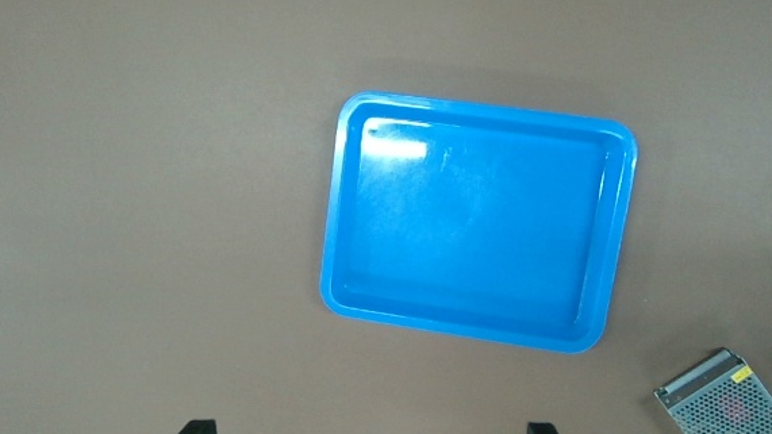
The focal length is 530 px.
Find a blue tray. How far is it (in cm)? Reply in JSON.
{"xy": [476, 217], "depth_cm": 62.5}
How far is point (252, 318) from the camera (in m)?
0.68
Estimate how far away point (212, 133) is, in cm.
64.9
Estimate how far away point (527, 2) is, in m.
0.59
